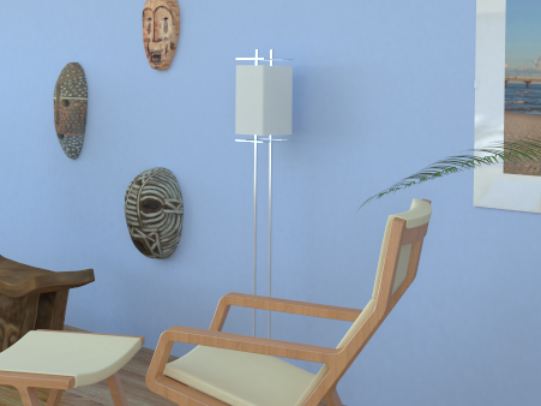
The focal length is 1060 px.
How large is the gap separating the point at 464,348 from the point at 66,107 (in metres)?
2.76

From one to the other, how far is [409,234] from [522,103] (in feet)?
3.01

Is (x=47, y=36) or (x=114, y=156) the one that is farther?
(x=47, y=36)

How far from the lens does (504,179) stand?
156 inches

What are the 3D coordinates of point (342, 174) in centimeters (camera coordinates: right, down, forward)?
(31, -12, 456)

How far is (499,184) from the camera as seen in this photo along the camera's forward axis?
3969 millimetres

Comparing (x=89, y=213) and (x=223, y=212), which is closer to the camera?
(x=223, y=212)

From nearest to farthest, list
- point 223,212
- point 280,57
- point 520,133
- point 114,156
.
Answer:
point 520,133
point 280,57
point 223,212
point 114,156

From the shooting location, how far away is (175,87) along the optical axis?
5.33 meters

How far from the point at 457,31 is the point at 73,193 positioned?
2.75m

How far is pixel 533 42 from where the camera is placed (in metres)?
3.81

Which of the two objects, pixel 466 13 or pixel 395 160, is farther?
pixel 395 160

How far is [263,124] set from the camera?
453 centimetres

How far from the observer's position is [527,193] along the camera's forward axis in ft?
12.7

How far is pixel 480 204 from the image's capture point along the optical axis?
13.3 feet

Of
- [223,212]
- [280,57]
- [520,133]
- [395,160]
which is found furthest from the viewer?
[223,212]

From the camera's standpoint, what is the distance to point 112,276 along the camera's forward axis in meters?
5.82

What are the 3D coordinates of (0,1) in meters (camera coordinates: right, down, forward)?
(-1.64, -1.22, 6.48)

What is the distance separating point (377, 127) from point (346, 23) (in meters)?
0.47

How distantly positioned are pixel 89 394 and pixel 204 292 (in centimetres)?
77

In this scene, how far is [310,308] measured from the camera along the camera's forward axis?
3.83m

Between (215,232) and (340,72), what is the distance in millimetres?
1111

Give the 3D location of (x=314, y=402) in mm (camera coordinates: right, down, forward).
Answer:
(136, 598, 3269)
